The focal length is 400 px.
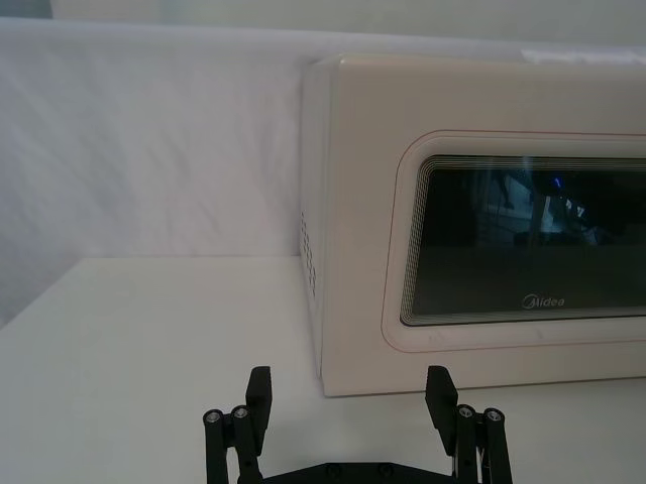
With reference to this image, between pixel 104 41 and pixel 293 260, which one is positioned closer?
pixel 104 41

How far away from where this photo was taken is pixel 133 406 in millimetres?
295

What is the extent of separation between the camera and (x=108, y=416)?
0.285 meters

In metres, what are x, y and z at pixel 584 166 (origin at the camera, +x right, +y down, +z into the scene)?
(0.164, -0.048, 0.251)

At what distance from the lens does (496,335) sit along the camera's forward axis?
0.961 feet

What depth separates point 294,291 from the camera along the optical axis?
0.474 metres

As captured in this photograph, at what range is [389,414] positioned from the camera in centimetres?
28.9

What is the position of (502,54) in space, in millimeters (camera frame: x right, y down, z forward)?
(220, -236, 499)

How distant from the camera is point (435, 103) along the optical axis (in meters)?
0.214

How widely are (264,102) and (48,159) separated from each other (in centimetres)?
27.8

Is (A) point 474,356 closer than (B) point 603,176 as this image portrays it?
No

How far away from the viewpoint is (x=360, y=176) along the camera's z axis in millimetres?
223

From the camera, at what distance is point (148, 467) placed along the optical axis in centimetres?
24.8

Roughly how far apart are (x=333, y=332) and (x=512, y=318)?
0.449 ft

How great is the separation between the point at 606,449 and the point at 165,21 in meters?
0.668

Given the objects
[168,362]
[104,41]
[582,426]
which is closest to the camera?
[582,426]

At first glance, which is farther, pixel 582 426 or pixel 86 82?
pixel 86 82

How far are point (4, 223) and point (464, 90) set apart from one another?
583 mm

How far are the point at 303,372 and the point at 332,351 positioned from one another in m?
0.079

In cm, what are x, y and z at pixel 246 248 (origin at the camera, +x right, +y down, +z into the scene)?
(-11.3, 0.9, 57.1)

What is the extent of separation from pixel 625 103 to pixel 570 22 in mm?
496

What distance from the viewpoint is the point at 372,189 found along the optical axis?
22.7 cm

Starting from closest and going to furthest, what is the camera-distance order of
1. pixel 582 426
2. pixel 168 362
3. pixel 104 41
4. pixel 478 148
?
1. pixel 478 148
2. pixel 582 426
3. pixel 168 362
4. pixel 104 41
